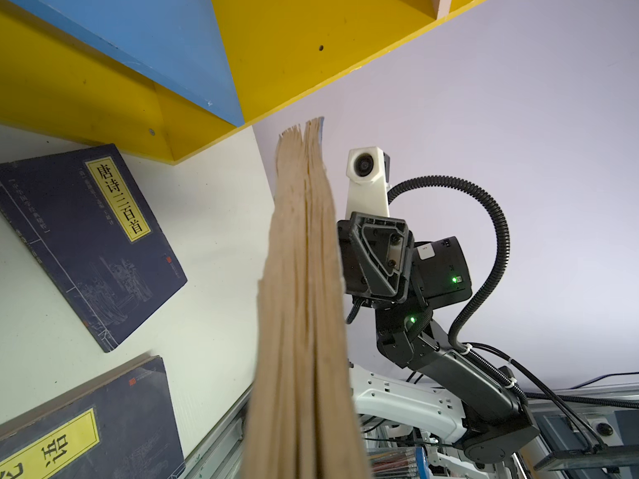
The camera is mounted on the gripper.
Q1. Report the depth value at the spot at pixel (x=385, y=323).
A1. I'd estimate 36.3 cm.

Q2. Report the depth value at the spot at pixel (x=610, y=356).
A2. I'd estimate 66.9 cm.

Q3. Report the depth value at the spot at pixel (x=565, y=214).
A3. I'd estimate 65.1 cm.

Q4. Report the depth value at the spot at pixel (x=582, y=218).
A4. I'd estimate 64.5 cm.

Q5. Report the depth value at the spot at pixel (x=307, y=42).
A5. I'd estimate 35.3 cm.

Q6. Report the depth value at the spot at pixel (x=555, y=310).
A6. I'd estimate 68.3 cm.

